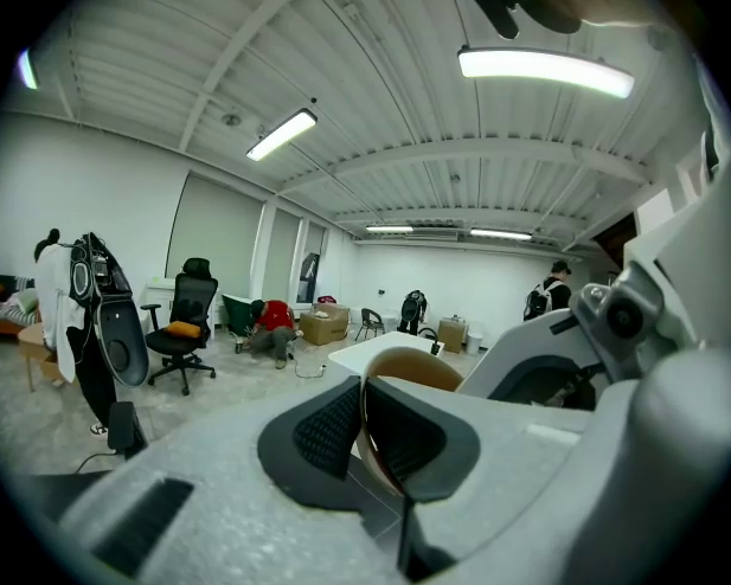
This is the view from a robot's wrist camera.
In the real scene, the point at x=239, y=288 and the point at x=467, y=367 are separated by 4.53m, point to point.
The direct distance between the point at x=468, y=165 and the point at x=226, y=372 works out to 3.89m.
Between the point at x=324, y=238 and the point at x=428, y=201, the one closer to the camera is the point at x=428, y=201.
The point at x=339, y=334 appears at a camera distance of 3.37m.
